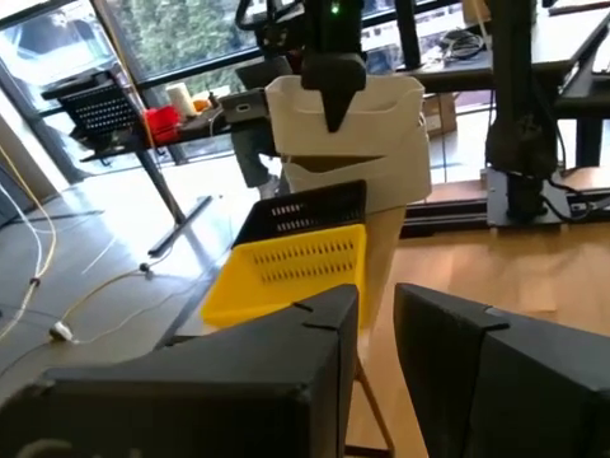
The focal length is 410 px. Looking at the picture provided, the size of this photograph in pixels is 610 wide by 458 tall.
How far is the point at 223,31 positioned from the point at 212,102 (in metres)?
1.196

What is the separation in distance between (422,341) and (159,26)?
3.981 meters

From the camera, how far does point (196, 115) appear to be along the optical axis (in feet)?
8.134

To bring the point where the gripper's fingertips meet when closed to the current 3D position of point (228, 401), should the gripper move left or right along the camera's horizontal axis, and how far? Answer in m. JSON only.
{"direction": "left", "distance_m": 0.026}

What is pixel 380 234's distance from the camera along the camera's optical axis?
515 mm

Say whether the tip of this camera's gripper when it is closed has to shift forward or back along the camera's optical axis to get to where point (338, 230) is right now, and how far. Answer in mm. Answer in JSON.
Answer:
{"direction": "forward", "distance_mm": 328}

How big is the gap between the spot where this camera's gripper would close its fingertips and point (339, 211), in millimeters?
391

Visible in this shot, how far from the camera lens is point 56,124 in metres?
4.453

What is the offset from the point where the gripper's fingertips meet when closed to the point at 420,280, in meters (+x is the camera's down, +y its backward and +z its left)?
(0.063, -0.544, -0.167)

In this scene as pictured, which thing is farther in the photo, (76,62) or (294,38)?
(76,62)

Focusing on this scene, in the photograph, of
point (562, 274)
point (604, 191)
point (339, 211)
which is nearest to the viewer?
point (339, 211)

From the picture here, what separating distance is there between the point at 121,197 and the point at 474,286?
4.344 metres

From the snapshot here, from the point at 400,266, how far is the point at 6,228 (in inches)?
200.80

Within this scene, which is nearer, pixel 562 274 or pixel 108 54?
pixel 562 274

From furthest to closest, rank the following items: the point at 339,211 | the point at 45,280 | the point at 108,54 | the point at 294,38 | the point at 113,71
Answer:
1. the point at 108,54
2. the point at 45,280
3. the point at 113,71
4. the point at 339,211
5. the point at 294,38

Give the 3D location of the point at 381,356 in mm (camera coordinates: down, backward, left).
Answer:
(175, -555, -106)

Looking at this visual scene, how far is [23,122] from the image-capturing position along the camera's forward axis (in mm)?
4456

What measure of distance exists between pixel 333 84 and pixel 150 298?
2469 mm

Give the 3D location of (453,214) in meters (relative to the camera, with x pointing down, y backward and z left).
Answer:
(-0.028, -0.762, -0.282)

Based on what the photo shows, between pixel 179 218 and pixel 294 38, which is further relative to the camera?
pixel 179 218

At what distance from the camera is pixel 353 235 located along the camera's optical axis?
1.420 feet

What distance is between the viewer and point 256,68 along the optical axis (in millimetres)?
2462

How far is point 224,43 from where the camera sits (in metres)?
3.424

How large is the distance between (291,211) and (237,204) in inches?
117.78

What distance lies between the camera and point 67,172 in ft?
15.836

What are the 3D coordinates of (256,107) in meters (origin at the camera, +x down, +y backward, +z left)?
(-0.648, -2.230, 0.256)

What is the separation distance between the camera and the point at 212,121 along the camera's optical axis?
228.4 cm
